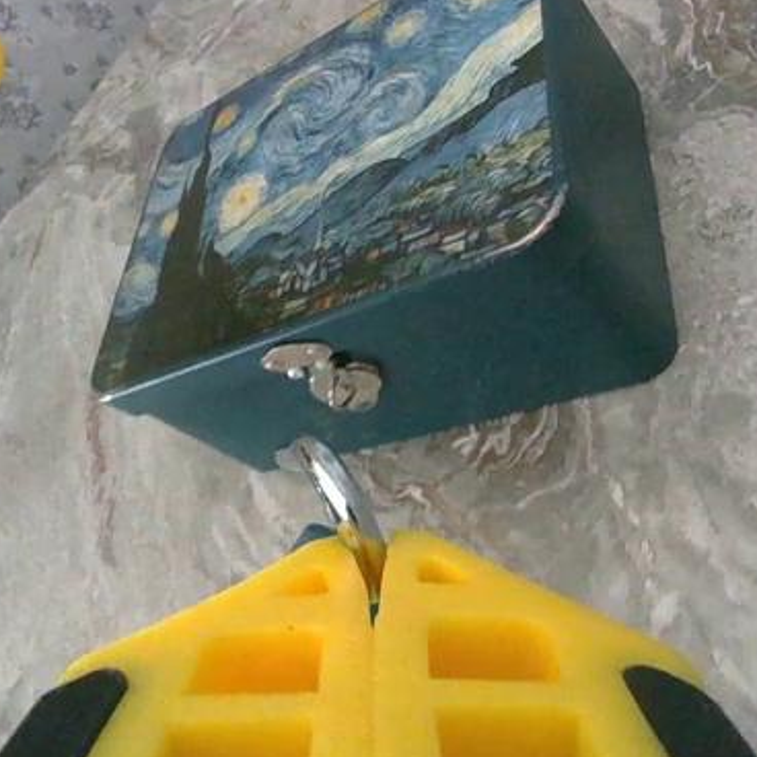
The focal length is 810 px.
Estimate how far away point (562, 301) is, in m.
0.193
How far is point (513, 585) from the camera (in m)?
0.077
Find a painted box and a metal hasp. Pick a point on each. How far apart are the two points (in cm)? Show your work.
Painted box: pixel (395, 243), depth ≈ 20.3 cm
Metal hasp: pixel (342, 383), depth ≈ 23.0 cm
Gap in the image plane ≈ 4.1 cm
Depth gap = 23.0 - 20.3 = 2.7 cm
Total distance = √(gap in the image plane² + depth gap²) = √(4.1² + 2.7²) = 4.9 cm
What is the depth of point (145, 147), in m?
0.554
